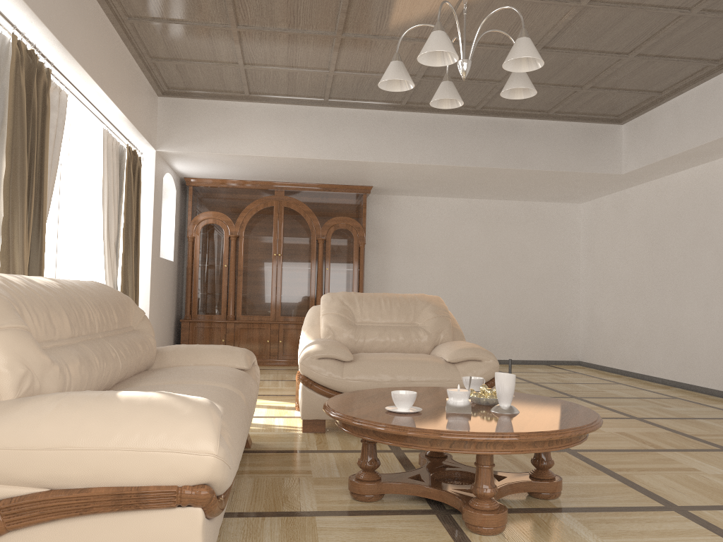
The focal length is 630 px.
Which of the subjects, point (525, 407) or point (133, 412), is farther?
point (525, 407)

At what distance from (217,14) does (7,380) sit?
11.9ft

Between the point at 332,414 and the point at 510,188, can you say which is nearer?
the point at 332,414

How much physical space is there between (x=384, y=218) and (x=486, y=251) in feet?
4.94

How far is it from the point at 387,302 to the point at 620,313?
4.38 m

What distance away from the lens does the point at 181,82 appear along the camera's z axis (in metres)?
6.07

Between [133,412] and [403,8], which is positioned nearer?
[133,412]

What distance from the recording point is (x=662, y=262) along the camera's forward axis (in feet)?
22.9

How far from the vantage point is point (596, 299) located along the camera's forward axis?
842 cm

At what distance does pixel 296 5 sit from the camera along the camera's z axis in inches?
174

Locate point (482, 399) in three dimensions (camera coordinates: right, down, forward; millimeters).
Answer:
(516, 549, 2666)

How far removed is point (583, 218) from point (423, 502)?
712cm

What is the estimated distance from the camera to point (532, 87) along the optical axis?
9.29ft

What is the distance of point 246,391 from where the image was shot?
2.80m

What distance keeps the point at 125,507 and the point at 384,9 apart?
3.86 meters

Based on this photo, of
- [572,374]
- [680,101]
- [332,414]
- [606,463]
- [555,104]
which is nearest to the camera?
[332,414]

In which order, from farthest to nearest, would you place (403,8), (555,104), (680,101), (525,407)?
1. (555,104)
2. (680,101)
3. (403,8)
4. (525,407)

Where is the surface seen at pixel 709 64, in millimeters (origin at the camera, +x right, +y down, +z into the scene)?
(2910, -1728, 5240)

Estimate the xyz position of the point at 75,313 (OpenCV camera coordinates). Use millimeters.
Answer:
(-1072, 160, 2344)

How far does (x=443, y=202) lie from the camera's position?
8.72 meters

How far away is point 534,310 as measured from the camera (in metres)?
8.81

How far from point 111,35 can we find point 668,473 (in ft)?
15.3

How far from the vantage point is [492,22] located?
15.1 ft
